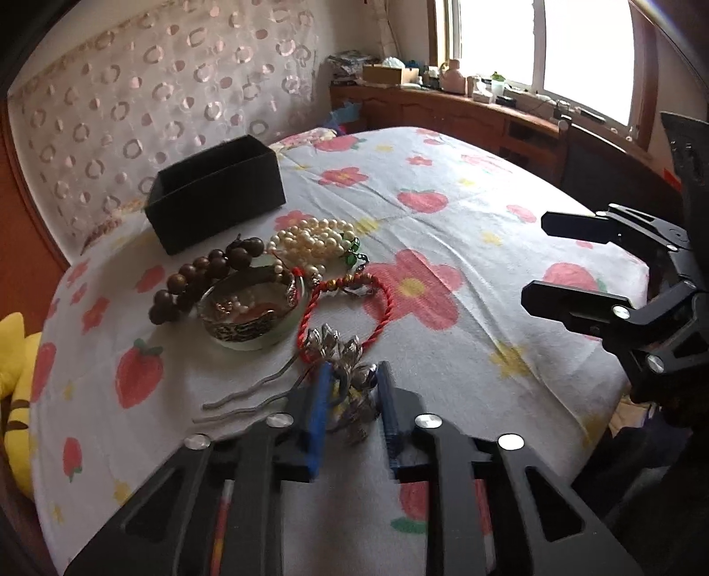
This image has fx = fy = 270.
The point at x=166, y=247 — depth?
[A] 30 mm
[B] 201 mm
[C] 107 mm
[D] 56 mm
[B] 201 mm
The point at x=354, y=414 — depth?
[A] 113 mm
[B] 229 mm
[A] 113 mm
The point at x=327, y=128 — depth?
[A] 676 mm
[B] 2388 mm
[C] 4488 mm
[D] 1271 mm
[D] 1271 mm
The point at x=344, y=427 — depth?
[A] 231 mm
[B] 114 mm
[B] 114 mm
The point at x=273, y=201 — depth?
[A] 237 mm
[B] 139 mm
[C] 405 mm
[A] 237 mm
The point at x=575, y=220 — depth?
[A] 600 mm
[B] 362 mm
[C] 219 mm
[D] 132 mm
[D] 132 mm
